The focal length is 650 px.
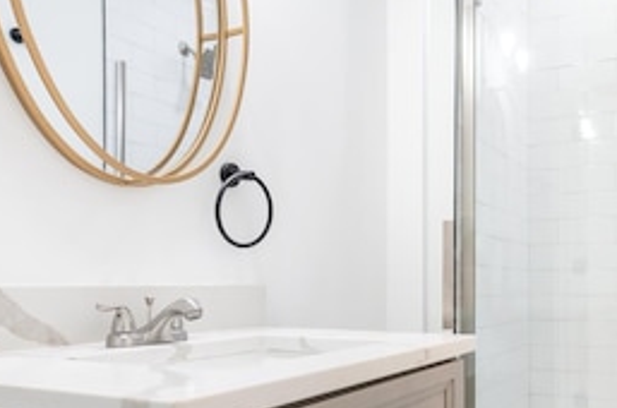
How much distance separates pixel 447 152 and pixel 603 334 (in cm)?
78

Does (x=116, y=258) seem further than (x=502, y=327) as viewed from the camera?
No

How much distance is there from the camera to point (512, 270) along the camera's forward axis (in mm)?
2073

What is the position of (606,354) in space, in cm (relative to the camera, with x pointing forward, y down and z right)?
(193, 48, 97)

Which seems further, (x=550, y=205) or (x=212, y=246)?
(x=550, y=205)

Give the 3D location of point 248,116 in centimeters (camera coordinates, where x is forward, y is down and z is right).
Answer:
(165, -20, -12)

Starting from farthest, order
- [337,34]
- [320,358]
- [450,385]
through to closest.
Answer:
[337,34], [450,385], [320,358]

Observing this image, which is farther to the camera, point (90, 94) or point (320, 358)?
point (90, 94)

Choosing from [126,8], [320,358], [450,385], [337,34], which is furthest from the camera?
[337,34]

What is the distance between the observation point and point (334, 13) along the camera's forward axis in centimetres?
199

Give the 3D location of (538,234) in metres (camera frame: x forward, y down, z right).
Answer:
(2.11, 0.10, 0.79)

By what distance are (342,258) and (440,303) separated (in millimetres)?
346

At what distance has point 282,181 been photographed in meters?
1.74

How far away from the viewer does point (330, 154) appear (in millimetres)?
1912

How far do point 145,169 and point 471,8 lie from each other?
49.7 inches

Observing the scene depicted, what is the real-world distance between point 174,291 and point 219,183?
30 cm

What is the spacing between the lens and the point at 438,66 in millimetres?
2105

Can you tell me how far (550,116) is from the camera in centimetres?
211

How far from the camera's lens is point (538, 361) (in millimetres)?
2059

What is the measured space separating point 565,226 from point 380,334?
1.03 m

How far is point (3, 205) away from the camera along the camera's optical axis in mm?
1143

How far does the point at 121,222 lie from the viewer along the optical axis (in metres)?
1.32

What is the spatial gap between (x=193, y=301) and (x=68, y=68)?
0.46 metres
